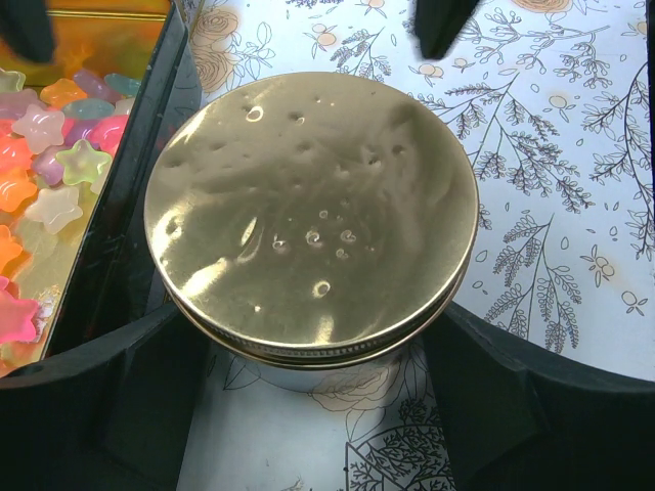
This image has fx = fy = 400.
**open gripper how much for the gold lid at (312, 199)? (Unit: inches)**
Roughly 3.0 inches

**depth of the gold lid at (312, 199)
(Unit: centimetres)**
Roughly 9.5 centimetres

